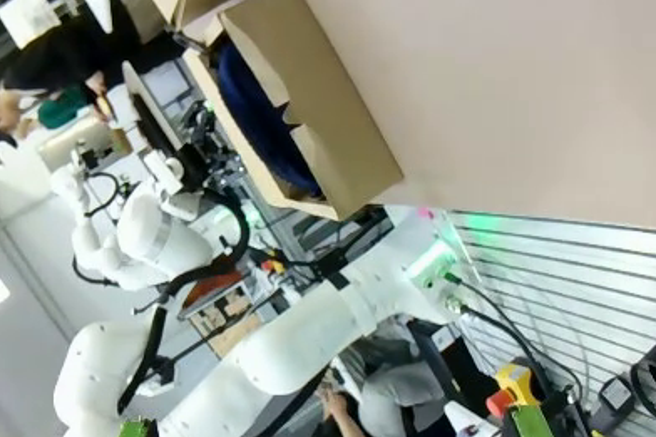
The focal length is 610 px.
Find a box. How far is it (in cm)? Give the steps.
Pixel: (273, 27)
Opposite edges: (234, 7), (349, 215)
Apparent size = √((349 − 234)² + (215 − 7)²) = 238 px
Physical size ≈ 23.7 cm
Distance from the camera = focal length × physical size / apparent size = 610 × 23.7 / 238 = 60.7 cm
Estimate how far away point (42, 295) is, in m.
5.760
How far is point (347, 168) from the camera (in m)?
0.607
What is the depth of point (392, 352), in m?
3.065
